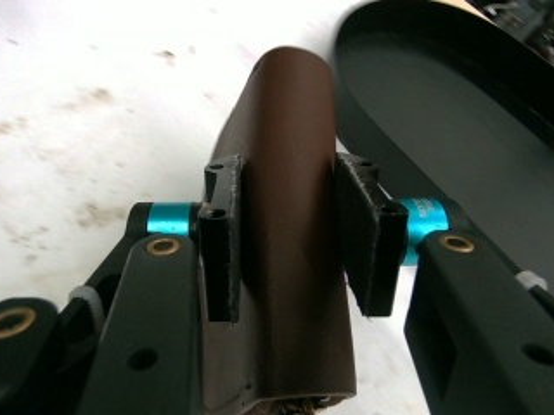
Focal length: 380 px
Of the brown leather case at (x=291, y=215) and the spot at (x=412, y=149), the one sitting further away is the spot at (x=412, y=149).
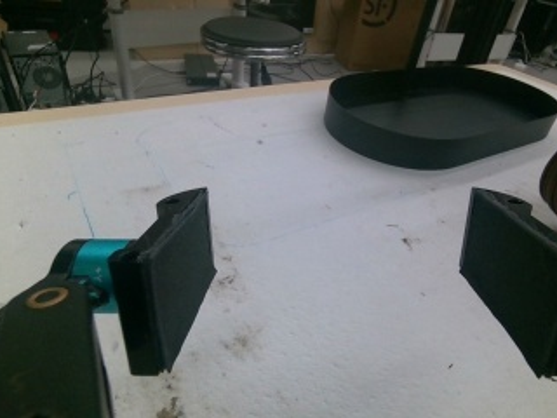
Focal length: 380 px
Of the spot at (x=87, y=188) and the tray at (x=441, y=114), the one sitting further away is the tray at (x=441, y=114).
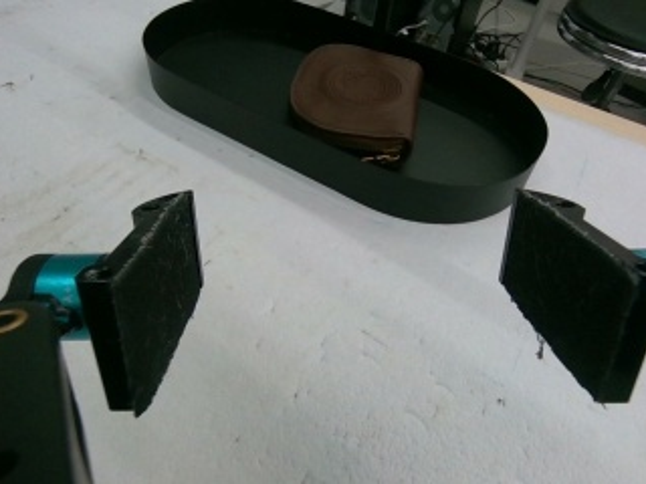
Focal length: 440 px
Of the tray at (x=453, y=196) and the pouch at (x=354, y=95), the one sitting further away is the pouch.
